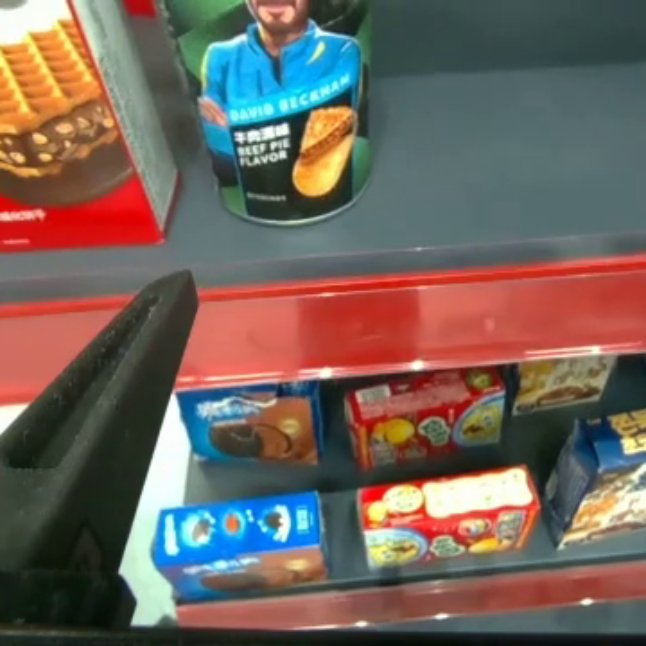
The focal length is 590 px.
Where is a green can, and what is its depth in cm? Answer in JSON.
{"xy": [275, 52], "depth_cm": 19.0}
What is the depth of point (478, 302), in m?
0.227
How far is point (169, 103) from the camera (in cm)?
28.8
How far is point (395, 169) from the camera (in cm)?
25.8
